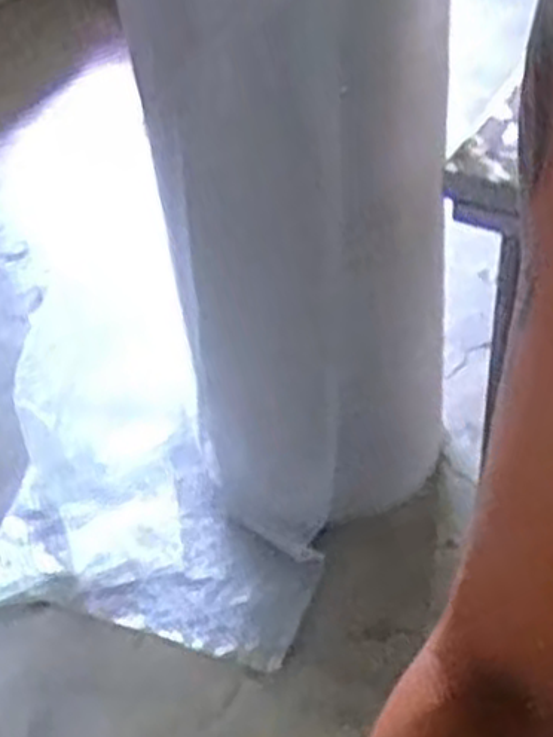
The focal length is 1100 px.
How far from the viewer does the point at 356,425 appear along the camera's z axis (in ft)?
5.402

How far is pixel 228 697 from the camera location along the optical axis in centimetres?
164.7

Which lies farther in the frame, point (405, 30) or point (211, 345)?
point (211, 345)

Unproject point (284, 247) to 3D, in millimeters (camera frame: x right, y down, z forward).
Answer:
(11, -143, 1368)

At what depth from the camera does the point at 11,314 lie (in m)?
2.451

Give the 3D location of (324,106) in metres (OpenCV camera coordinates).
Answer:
(0.052, -0.272, 1.211)

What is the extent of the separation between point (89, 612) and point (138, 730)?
0.804 ft

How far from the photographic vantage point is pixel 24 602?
1816 mm

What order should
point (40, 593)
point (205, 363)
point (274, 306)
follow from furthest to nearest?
point (40, 593)
point (205, 363)
point (274, 306)

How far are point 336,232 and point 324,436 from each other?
354 millimetres

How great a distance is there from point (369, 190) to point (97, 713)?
0.874 m

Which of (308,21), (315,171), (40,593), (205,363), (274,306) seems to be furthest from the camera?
(40,593)

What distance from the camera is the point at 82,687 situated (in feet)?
5.533

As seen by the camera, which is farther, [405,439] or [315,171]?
[405,439]

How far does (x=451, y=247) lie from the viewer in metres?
1.818

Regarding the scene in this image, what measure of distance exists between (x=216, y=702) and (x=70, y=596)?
326mm

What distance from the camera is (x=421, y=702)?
1.292 feet

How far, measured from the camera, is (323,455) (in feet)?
5.425

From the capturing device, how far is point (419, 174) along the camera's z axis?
1492mm

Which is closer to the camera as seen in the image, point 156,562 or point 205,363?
point 205,363

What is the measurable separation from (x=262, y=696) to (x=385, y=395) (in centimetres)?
49.4

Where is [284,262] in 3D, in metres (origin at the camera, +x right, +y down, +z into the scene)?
(0.011, -0.128, 1.390)

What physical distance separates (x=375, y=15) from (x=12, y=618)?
109.9cm
